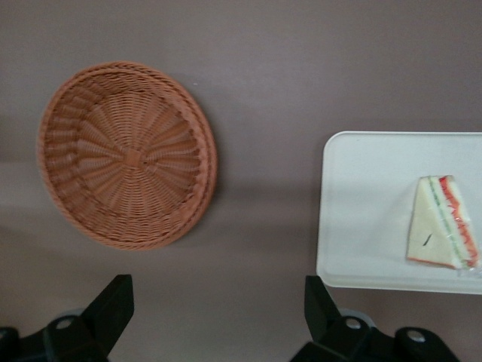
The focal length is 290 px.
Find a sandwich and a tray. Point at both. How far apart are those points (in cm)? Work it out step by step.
Sandwich: at (442, 223), depth ~ 47.0 cm
Tray: at (361, 219), depth ~ 48.3 cm
Gap in the image plane ~ 12.6 cm
Depth gap = 48.3 - 47.0 = 1.3 cm
Total distance = sqrt(gap in the image plane**2 + depth gap**2) = sqrt(12.6**2 + 1.3**2) = 12.7 cm
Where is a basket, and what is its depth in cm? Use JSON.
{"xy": [128, 155], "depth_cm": 49.0}
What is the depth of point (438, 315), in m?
0.502
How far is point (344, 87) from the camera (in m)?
0.448
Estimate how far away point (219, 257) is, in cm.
52.4
